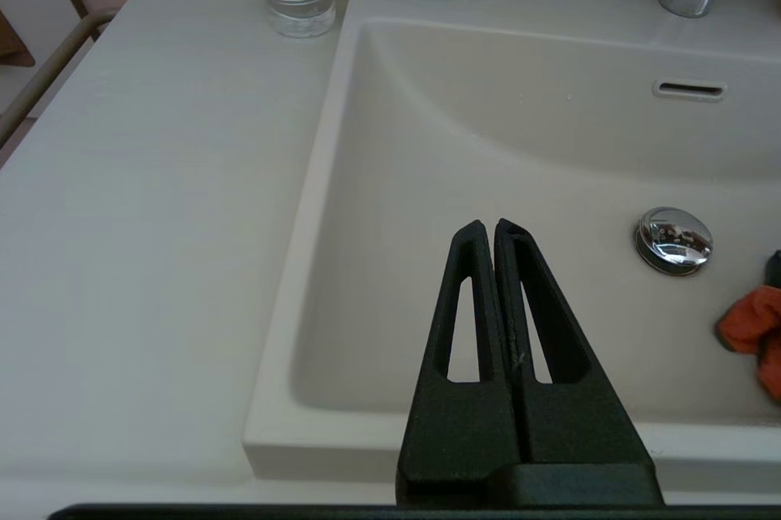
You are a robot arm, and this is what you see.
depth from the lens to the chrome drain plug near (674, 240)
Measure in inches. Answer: 17.0
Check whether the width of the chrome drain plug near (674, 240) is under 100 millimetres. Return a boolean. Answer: True
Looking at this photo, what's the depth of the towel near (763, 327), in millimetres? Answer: 374
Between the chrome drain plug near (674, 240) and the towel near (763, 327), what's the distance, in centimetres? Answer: 10.2
